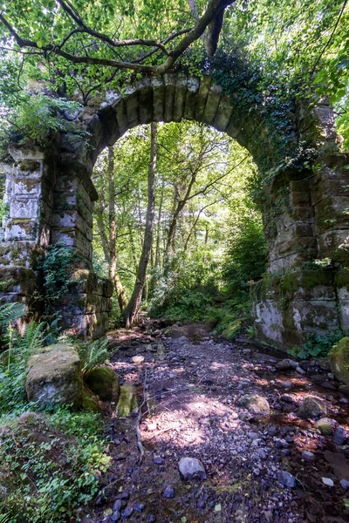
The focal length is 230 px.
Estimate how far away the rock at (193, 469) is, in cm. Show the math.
Edges: (178, 469), (205, 469)
Actual size ≈ 17.2 cm
Size in the image = 205 - 178 = 27 px
Distance = focal length * actual size / size in the image = 230 * 17.2 / 27 = 146.5 cm
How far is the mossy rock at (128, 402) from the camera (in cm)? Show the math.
Edges: (126, 383), (125, 417)
Actual size ≈ 36.7 cm
Size in the image = sqrt((126 - 125)^2 + (417 - 383)^2) = 34 px
Distance = focal length * actual size / size in the image = 230 * 36.7 / 34 = 248.3 cm
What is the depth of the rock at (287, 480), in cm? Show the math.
Edges: (277, 472), (295, 486)
Actual size ≈ 13.8 cm
Size in the image = sqrt((295 - 277)^2 + (486 - 472)^2) = 23 px
Distance = focal length * actual size / size in the image = 230 * 13.8 / 23 = 138.0 cm
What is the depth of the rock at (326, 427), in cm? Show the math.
Edges: (315, 425), (336, 425)
Actual size ≈ 17.3 cm
Size in the image = 336 - 315 = 21 px
Distance = focal length * actual size / size in the image = 230 * 17.3 / 21 = 189.5 cm
